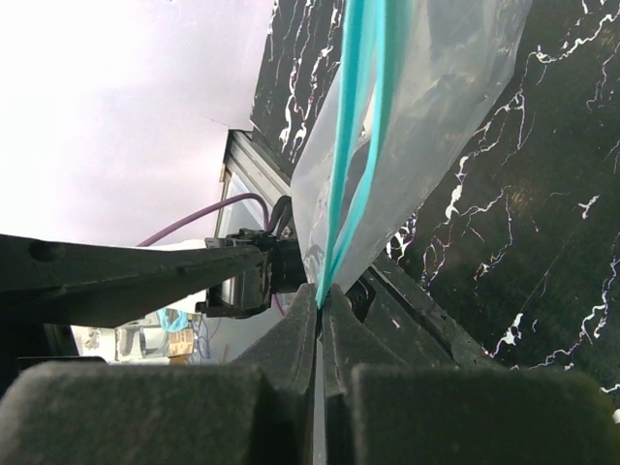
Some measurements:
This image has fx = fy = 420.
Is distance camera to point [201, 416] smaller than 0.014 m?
nope
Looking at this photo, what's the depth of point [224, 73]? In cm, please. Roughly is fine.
65 cm
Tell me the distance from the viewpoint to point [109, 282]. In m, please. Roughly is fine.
0.14 m
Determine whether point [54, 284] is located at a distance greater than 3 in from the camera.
yep
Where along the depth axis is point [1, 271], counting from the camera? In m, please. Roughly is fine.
0.12 m
